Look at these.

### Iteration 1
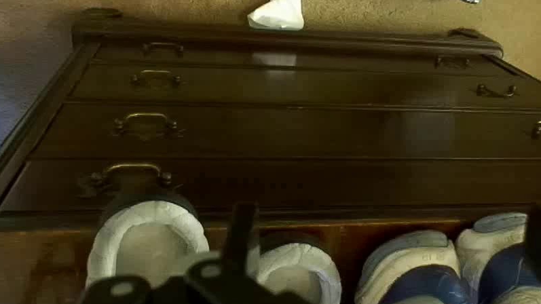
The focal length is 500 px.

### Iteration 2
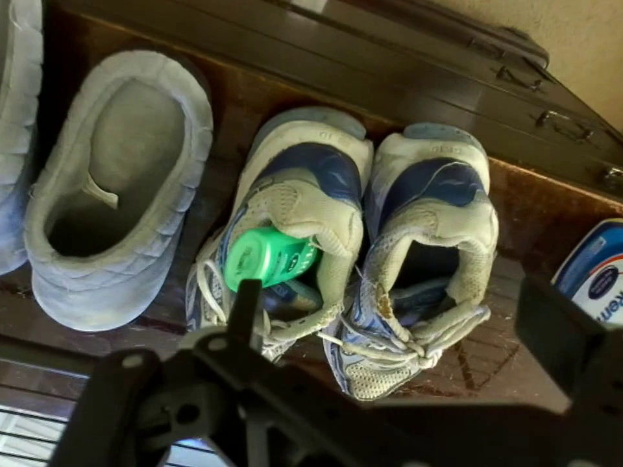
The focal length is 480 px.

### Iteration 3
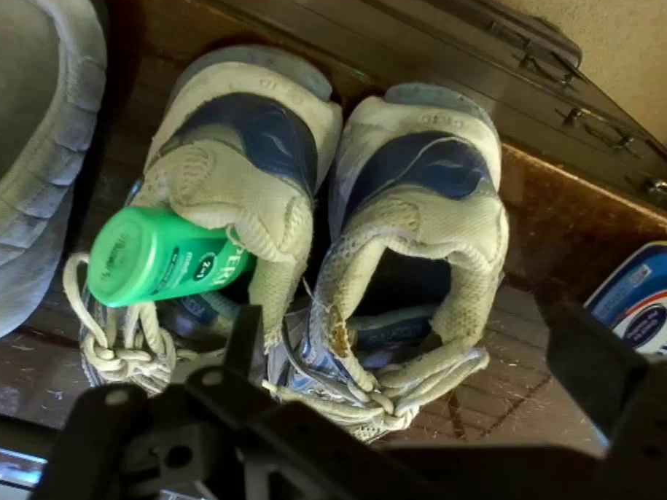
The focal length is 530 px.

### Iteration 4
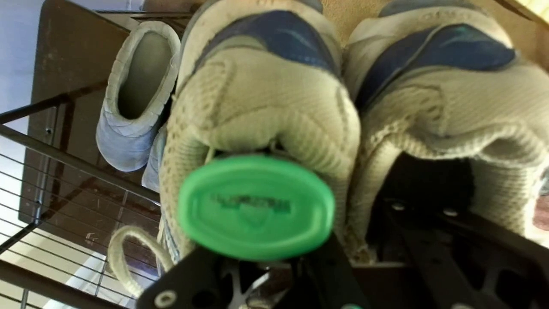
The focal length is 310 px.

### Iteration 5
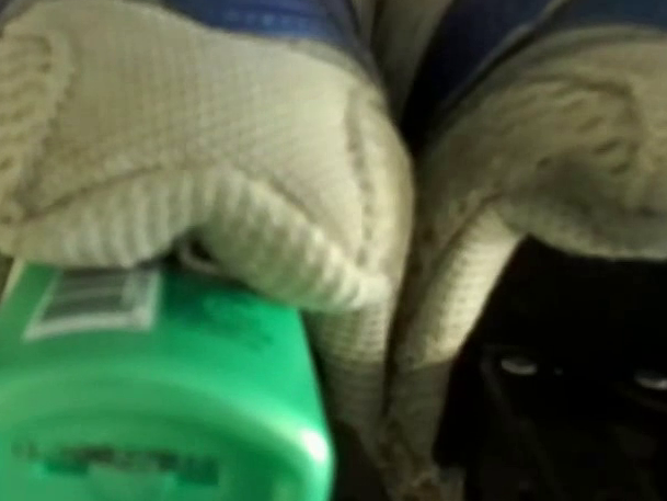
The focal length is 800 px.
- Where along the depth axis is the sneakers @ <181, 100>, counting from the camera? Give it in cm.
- 8.9 cm
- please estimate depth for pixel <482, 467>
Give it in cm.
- 12.2 cm
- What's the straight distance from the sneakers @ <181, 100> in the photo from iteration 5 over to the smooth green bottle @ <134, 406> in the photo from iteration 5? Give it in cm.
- 3.6 cm
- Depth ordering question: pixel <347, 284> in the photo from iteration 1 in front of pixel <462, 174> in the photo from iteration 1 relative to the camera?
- Yes
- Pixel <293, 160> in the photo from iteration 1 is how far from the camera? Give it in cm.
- 55.3 cm
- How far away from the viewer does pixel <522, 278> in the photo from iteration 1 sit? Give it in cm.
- 38.8 cm
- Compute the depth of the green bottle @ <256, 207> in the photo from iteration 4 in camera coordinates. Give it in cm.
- 9.4 cm
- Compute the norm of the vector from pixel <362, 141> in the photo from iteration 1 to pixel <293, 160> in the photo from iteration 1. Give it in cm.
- 11.4 cm
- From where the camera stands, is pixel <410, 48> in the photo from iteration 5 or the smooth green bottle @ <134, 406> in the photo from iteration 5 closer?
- The smooth green bottle @ <134, 406> in the photo from iteration 5
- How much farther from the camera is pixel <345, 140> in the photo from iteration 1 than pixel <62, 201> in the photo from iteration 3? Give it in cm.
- 34.6 cm
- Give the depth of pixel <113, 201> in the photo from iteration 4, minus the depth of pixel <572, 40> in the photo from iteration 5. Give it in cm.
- 53.6 cm
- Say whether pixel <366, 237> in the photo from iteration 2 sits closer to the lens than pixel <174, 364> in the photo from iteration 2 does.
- No
